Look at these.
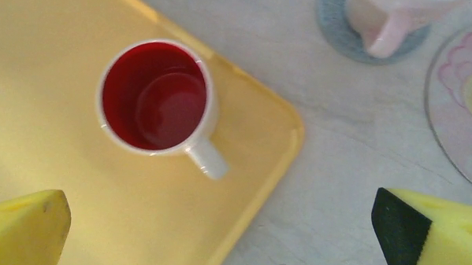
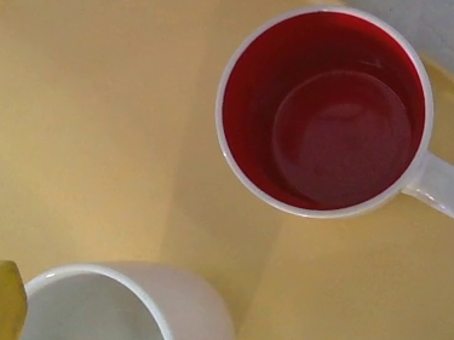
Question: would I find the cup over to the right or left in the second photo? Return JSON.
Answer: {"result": "right"}

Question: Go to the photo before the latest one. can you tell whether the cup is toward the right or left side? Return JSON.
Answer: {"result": "left"}

